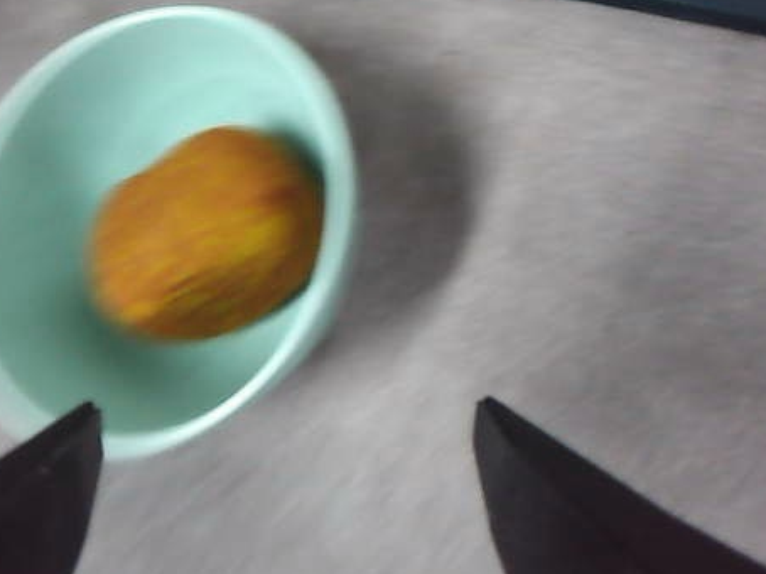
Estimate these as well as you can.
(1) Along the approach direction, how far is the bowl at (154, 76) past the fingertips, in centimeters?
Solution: 13.9 cm ahead.
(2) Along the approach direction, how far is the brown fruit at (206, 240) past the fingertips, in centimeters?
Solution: 8.8 cm ahead.
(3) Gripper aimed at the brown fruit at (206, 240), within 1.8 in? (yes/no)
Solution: yes
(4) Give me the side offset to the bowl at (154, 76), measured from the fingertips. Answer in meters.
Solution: That's 0.042 m left.
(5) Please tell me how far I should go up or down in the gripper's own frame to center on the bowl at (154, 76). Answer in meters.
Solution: Go 0.034 m up.
